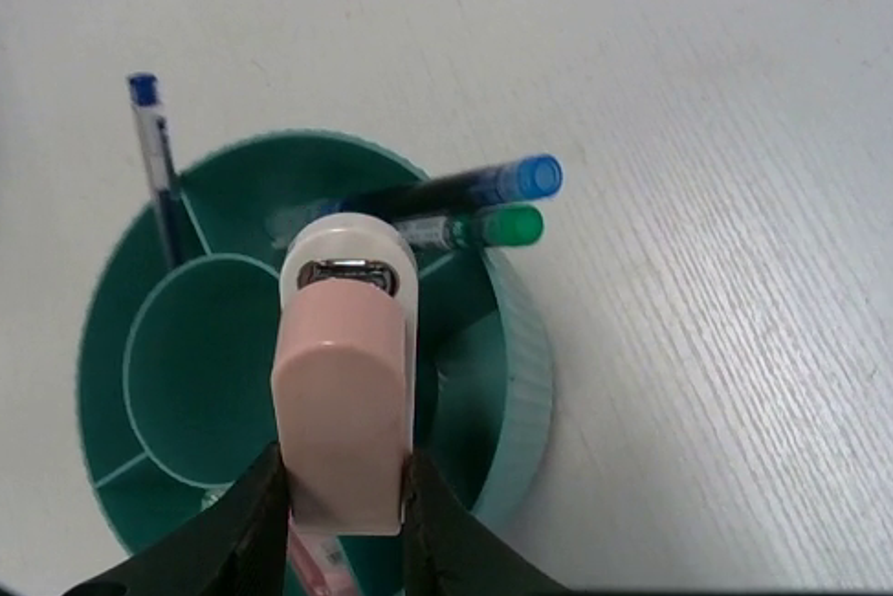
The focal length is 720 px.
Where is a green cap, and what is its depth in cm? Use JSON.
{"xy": [516, 224], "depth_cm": 16.3}
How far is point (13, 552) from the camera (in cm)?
37.7
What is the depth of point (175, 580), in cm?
8.0
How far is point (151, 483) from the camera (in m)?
0.249
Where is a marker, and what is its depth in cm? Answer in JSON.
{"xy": [145, 94], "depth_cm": 21.1}
